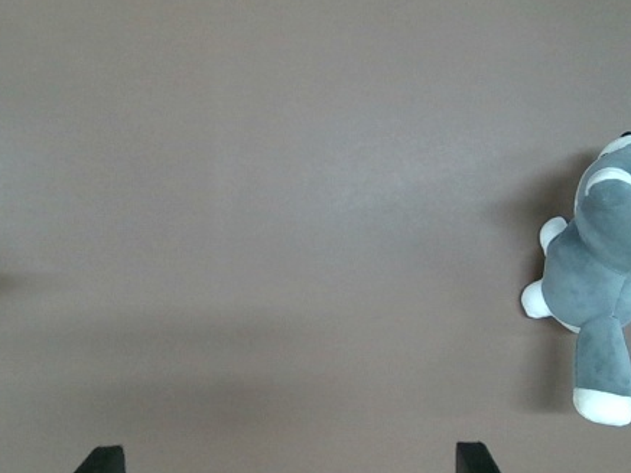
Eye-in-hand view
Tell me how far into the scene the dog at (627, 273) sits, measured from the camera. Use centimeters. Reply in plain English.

The distance between the lens and the dog at (627, 273) is 50.3 centimeters.

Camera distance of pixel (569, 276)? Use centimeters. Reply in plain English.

Pixel (569, 276) lies at roughly 53.9 centimeters from the camera.

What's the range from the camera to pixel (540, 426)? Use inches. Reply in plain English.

Pixel (540, 426) is at a depth of 24.1 inches.

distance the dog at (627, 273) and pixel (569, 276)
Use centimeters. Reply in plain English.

The Euclidean distance from the dog at (627, 273) to pixel (569, 276) measures 5.2 centimeters.

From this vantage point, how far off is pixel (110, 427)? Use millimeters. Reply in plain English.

Pixel (110, 427) has a depth from the camera of 611 millimeters.

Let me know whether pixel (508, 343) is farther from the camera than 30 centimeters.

Yes.

